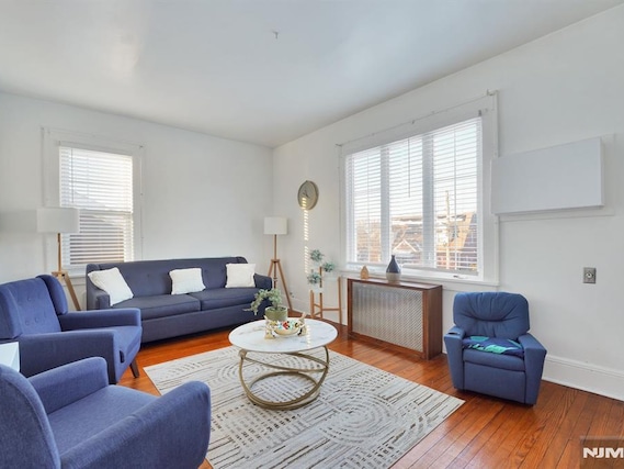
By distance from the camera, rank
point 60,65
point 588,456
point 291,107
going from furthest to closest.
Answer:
point 291,107, point 60,65, point 588,456

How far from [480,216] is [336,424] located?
2.30 meters

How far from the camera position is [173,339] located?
3694mm

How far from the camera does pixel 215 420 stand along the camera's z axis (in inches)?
81.4

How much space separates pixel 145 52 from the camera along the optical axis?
2666mm

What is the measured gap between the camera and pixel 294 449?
1.79 m

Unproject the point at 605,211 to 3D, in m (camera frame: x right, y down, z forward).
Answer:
(2.22, -0.17, 2.47)

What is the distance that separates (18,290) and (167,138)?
116 inches

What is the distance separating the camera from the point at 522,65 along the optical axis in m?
2.84

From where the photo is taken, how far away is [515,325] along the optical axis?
2.62m

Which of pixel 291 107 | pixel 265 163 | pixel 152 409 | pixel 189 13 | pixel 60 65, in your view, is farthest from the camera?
pixel 265 163

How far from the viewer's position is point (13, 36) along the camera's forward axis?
243 cm

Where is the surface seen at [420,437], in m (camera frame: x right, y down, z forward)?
(0.65, 1.23, 1.93)

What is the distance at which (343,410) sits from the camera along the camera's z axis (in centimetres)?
220

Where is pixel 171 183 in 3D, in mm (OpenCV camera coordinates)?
(-2092, -749, 4545)

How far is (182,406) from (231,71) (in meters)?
2.95

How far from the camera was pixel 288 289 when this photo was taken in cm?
541

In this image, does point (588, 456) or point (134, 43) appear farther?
point (134, 43)

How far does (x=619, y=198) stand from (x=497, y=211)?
771mm

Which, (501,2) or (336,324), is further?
(336,324)

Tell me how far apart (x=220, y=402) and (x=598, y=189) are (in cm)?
321

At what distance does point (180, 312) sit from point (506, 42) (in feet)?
13.7

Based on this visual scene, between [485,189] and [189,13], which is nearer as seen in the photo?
[189,13]
